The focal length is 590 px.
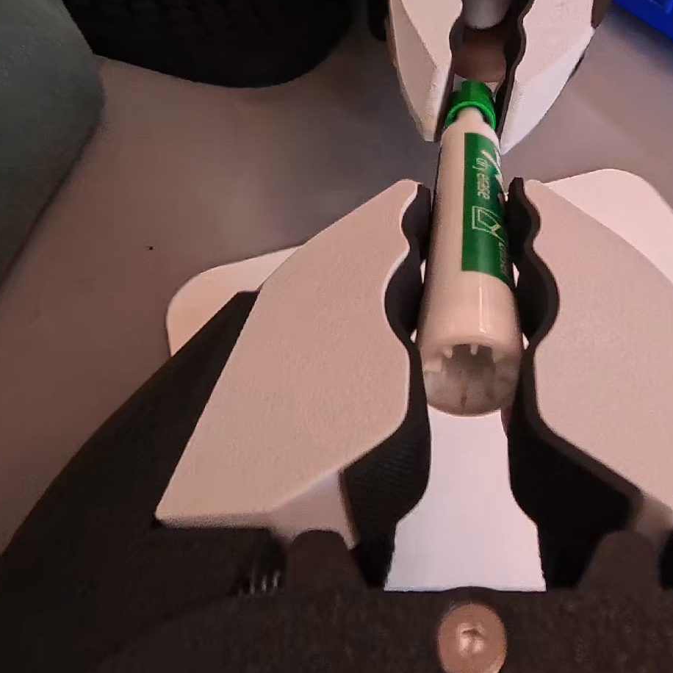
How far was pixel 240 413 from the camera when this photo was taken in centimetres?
8.2

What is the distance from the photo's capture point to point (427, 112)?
0.175 meters

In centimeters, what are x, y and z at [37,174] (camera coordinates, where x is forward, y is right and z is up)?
(27.0, -11.9, 7.1)

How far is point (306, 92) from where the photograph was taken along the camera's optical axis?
1.055ft

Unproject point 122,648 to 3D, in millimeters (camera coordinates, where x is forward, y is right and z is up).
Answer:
(64, -17, -26)

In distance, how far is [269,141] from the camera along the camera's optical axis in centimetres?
30.3

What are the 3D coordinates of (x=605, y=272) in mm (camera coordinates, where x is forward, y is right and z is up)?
(91, 45, 11)

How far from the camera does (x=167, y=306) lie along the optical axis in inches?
10.09

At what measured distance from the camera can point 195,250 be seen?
26.9cm

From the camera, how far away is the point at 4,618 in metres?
0.069

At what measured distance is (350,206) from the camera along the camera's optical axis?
27.7 cm

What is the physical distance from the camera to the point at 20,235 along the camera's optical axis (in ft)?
0.881
